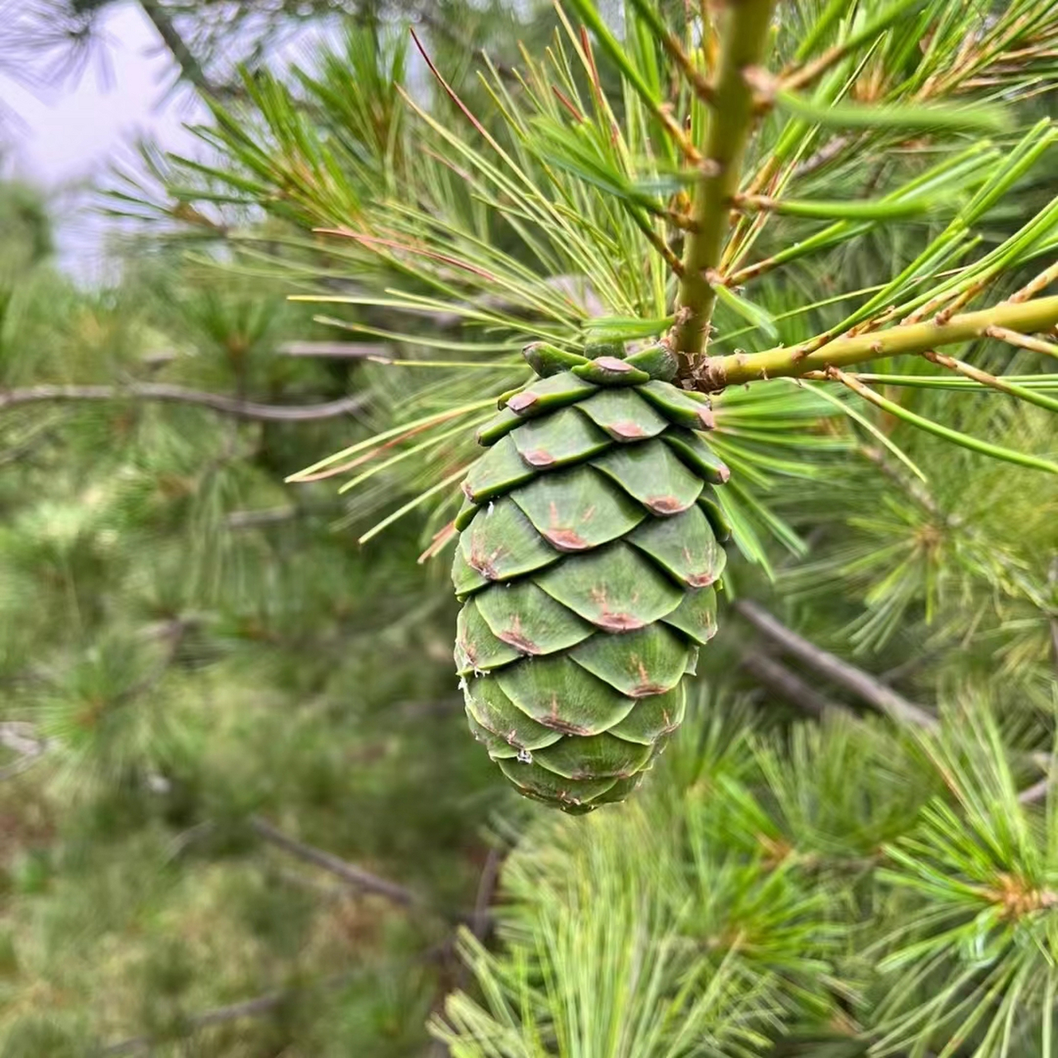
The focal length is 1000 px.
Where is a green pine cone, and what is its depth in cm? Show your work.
Pixel: (585, 571)
Edges: (559, 807), (614, 350)
Size in pixels = sqrt((614 - 559)**2 + (807 - 350)**2) = 460 px
Real size ~ 11.6 cm
Depth = focal length * real size / size in pixels = 1000 * 11.6 / 460 = 25.2 cm
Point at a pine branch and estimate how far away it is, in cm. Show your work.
Pixel: (836, 669)
Edges: (734, 605), (936, 730)
Size in pixels = sqrt((936 - 734)**2 + (730 - 605)**2) = 238 px
Real size ~ 12.2 cm
Depth = focal length * real size / size in pixels = 1000 * 12.2 / 238 = 51.3 cm
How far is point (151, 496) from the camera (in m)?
0.654
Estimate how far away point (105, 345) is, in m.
0.547
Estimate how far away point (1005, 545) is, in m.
0.368
